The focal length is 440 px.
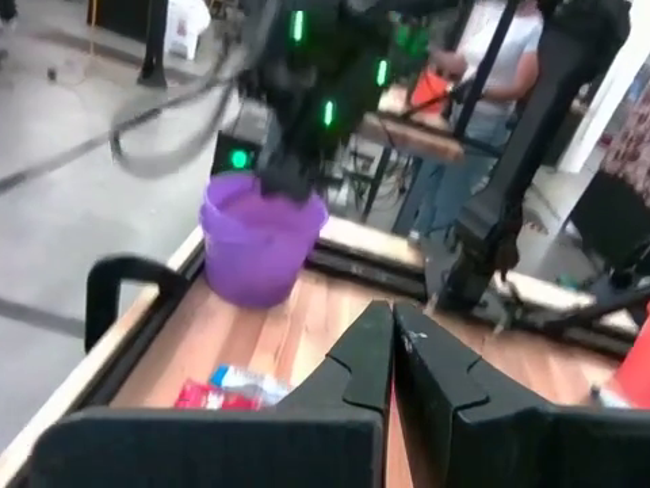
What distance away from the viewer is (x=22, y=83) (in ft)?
10.652

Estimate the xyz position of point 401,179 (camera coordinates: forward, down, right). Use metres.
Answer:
(3.071, -0.453, 0.543)

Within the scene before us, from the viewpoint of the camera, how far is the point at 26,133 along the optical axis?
8.720ft

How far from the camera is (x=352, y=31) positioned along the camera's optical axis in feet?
1.110

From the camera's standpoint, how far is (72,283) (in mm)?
1719

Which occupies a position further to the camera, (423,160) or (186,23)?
(186,23)

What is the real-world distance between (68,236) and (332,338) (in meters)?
1.828

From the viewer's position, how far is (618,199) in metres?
3.254

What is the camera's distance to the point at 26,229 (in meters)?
1.927

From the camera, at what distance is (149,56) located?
4.020 metres

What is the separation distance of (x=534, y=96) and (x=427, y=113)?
4.091 feet

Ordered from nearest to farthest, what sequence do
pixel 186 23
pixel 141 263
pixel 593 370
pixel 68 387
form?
pixel 68 387
pixel 141 263
pixel 593 370
pixel 186 23

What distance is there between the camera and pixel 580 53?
1.477 feet

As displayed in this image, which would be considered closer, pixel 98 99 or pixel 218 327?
pixel 218 327

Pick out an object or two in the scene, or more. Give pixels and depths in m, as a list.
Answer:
- purple bowl (257, 237): 0.463 m

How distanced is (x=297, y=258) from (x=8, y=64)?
4021 millimetres

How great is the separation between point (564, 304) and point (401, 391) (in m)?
0.745

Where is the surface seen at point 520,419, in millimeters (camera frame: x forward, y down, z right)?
(42, 17, 19)
